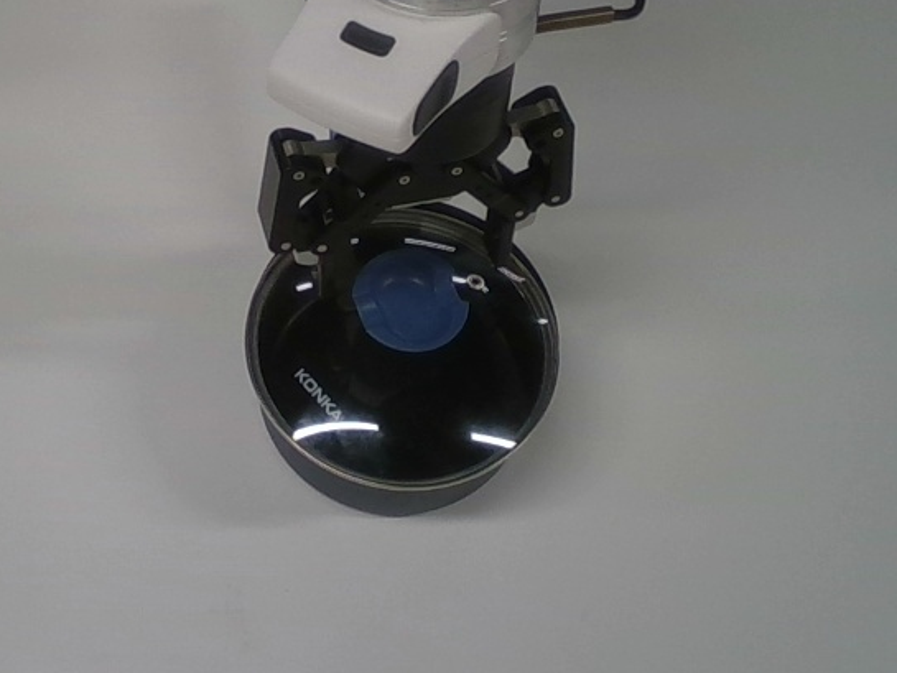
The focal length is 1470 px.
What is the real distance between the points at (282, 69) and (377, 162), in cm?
11.4
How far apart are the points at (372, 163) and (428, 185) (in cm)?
3.5
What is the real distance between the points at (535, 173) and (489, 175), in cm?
2.9
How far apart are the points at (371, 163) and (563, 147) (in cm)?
9.4
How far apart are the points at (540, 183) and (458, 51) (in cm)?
16.3
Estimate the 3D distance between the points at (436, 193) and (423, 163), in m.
0.06
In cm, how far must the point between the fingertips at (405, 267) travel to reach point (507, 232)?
5.7
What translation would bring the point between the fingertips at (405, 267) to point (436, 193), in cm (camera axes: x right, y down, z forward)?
1.1, -3.5, -5.7
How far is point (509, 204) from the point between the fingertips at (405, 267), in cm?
7.0
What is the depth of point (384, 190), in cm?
67.4
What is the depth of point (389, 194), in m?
0.68
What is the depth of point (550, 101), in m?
0.69
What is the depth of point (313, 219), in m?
0.71
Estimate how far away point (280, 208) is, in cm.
68.0
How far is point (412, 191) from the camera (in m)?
0.69
